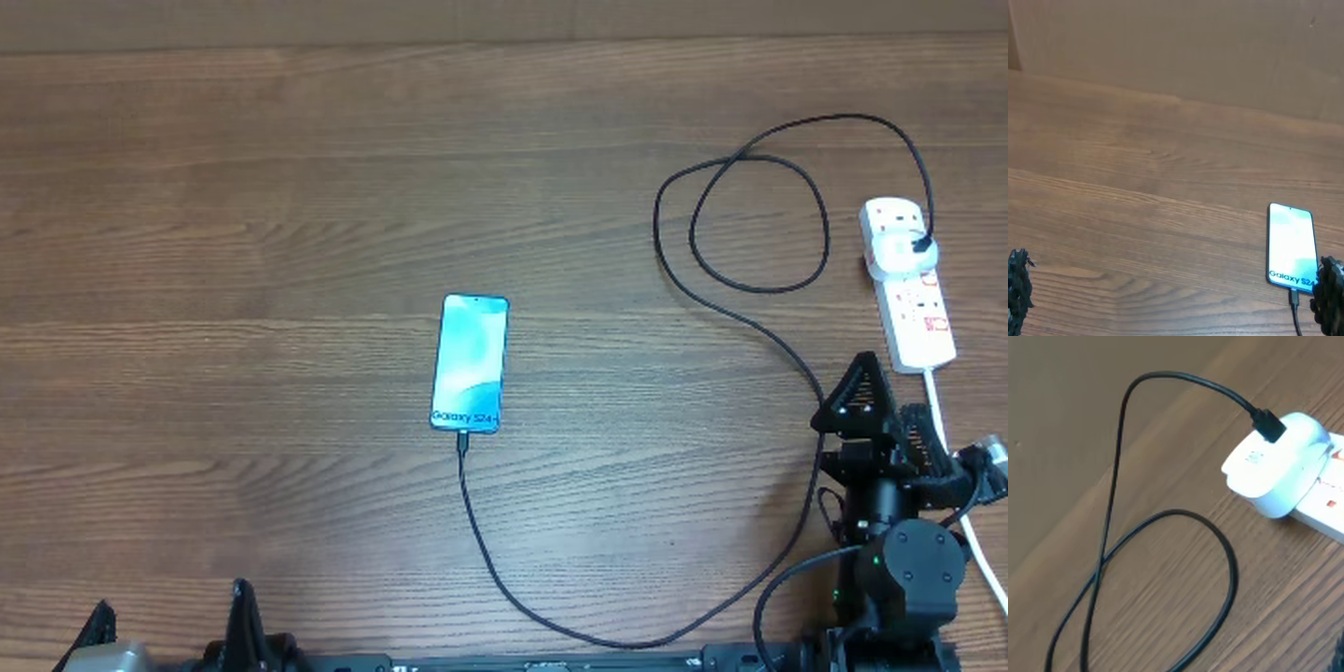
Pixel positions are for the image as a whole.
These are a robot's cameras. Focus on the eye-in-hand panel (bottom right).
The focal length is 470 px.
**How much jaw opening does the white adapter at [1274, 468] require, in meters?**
Looks like 0.066 meters.

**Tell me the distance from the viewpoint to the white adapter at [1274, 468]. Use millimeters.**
Maybe 299 millimeters.

